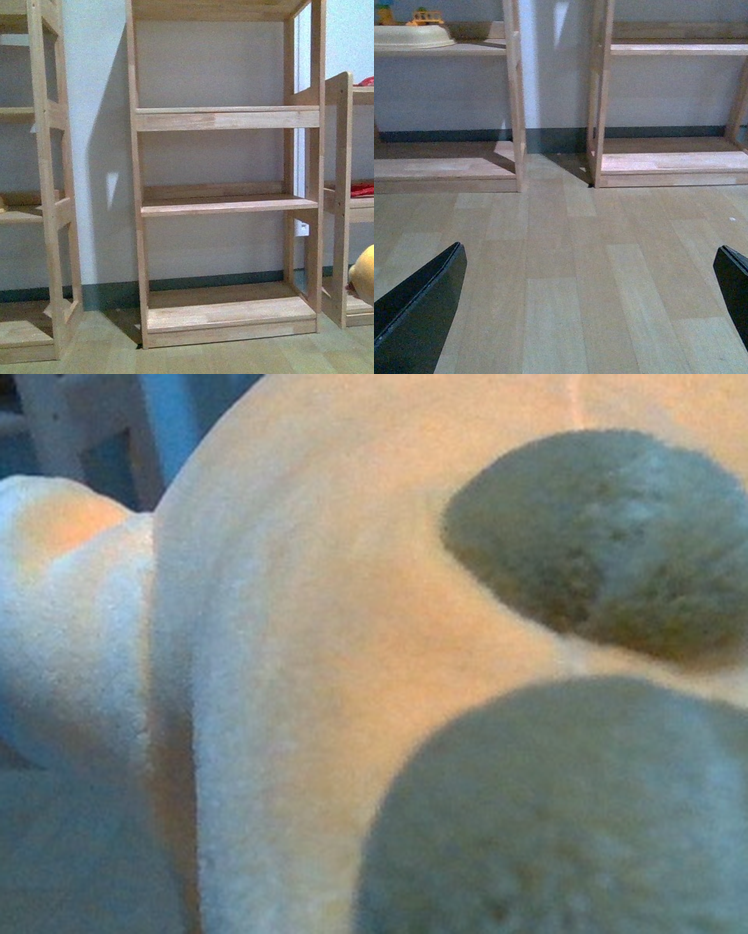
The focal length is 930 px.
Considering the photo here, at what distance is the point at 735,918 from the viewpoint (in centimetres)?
6.3

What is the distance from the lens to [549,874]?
0.065 meters

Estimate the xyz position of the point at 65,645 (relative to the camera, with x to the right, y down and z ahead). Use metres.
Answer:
(-0.042, -0.001, 0.124)

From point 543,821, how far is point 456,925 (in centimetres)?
1.0

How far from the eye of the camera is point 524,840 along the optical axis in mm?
67

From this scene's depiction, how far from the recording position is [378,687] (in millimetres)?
73

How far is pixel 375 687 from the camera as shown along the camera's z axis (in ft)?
0.239

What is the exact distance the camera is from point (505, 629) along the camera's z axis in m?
0.073

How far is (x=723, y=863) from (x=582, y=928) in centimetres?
1.1

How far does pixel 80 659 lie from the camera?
122 mm

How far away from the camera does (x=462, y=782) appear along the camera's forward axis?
7.3cm

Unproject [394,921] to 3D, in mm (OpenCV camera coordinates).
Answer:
(2, 21, 71)

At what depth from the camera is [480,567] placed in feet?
0.237

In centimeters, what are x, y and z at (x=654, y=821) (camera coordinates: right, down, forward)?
(2.0, 1.2, 6.5)
